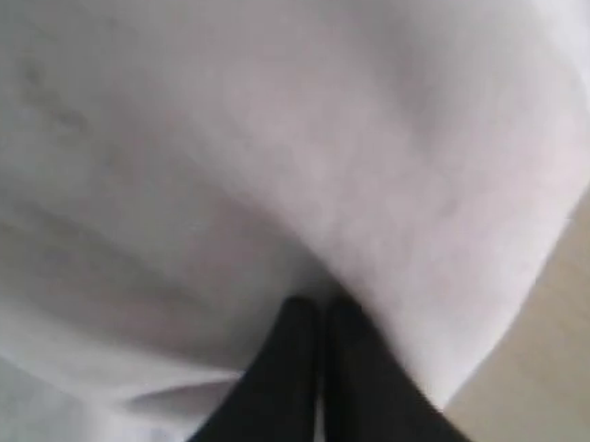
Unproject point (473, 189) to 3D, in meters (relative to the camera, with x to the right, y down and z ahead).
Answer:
(0.031, -0.005, 0.114)

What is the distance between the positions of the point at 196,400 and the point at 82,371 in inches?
0.83

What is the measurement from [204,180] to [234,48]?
0.023m

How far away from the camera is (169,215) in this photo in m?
0.117

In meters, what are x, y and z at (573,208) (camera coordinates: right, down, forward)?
(0.049, -0.002, 0.115)

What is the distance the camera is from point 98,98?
11.2 centimetres

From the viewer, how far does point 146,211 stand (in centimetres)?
11.7

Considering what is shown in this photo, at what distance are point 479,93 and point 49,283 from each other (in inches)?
3.17

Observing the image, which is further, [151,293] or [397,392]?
[151,293]

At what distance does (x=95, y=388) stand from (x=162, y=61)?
6.1 cm

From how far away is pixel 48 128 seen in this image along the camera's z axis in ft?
0.374

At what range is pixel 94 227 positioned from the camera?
0.118 metres

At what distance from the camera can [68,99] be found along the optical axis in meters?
0.112

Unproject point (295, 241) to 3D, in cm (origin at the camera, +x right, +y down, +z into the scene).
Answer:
(0.0, 0.4, 11.7)

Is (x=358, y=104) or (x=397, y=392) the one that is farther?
(x=358, y=104)

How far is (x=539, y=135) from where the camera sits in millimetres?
111

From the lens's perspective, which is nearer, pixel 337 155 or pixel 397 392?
pixel 397 392

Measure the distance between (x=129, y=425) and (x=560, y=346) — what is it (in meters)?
0.082

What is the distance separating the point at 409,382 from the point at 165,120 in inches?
2.27

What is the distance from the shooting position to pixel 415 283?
4.73 inches

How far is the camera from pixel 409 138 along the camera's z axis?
11.2cm
